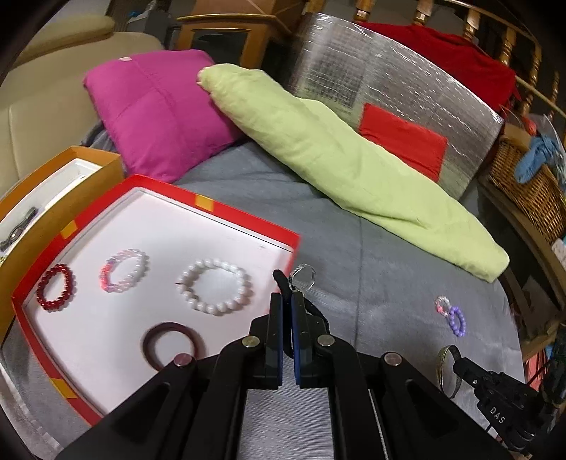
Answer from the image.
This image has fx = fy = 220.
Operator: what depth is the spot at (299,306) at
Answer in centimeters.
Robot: 10.5 centimeters
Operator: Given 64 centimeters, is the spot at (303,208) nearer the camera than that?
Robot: Yes
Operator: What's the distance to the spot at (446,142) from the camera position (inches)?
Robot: 27.3 inches
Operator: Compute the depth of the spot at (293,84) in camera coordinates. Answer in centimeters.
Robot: 78.4 centimeters
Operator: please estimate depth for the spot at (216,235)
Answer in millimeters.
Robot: 251 millimeters
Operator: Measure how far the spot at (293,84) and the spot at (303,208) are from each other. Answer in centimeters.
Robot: 78.0 centimeters
